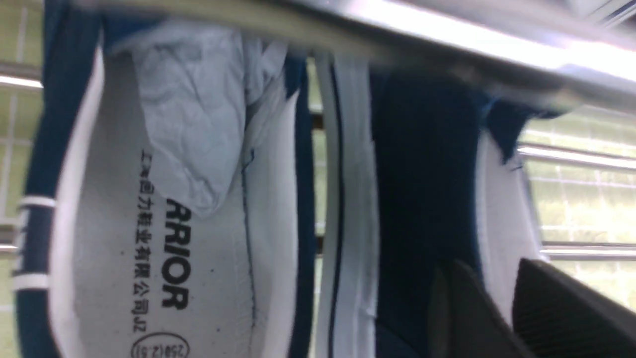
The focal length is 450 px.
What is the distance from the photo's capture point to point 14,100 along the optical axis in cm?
23.0

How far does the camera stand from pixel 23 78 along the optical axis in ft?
0.740

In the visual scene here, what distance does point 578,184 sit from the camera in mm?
399

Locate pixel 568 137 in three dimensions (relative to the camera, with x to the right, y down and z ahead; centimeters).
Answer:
(21.1, -4.0, 38.5)

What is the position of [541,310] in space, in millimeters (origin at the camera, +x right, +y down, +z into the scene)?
(50, 28, 101)

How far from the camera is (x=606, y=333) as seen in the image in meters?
0.087

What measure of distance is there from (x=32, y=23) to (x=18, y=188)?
91 millimetres

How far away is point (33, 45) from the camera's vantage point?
9.38 inches

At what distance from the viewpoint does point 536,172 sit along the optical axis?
0.383m

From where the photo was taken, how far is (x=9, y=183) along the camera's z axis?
220mm

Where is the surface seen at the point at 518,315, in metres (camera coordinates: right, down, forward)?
(0.048, 0.032, 0.111)

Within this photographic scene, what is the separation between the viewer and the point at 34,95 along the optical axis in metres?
0.234

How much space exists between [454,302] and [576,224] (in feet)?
1.118

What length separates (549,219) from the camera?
0.371m

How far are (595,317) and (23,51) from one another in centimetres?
27.4
